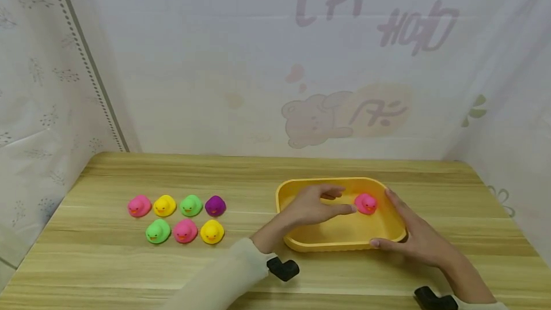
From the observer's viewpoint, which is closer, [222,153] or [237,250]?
[237,250]

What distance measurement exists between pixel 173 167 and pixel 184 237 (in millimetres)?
226

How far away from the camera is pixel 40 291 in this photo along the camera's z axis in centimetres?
44.0

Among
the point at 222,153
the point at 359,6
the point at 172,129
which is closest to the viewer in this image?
the point at 359,6

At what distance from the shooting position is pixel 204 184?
642 millimetres

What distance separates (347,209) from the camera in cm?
49.4

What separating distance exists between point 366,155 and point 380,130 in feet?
0.294

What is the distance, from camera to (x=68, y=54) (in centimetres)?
47.1

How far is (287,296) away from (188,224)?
23.2 centimetres

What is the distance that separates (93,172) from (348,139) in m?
0.640

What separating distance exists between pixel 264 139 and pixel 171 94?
0.242m

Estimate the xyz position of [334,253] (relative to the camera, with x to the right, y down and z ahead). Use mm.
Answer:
(114, 214, 547)

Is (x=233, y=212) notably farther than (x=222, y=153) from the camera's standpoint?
No

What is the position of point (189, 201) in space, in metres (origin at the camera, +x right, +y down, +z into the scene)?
(-0.183, 0.109, 0.560)

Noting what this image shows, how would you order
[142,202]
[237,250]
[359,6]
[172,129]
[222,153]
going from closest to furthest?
[237,250]
[359,6]
[142,202]
[172,129]
[222,153]

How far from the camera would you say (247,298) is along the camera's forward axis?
47.5cm

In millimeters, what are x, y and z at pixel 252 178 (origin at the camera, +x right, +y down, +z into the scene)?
(-58, 64, 668)

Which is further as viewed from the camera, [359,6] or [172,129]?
[172,129]

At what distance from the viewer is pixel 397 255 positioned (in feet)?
1.815

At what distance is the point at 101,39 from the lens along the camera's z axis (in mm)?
448

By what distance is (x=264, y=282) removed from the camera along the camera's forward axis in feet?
1.600

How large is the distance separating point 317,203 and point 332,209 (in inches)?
1.08

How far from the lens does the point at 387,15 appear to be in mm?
475
